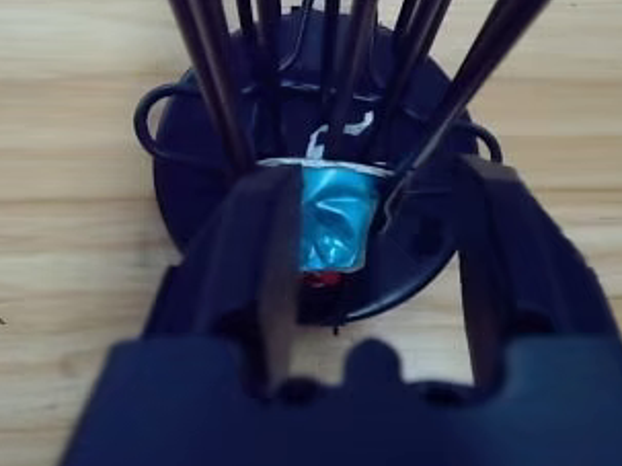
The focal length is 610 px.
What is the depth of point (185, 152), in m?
0.197
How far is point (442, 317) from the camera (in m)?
0.213
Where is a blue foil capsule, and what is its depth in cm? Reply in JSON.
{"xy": [335, 220], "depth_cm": 14.2}
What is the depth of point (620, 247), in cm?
22.6
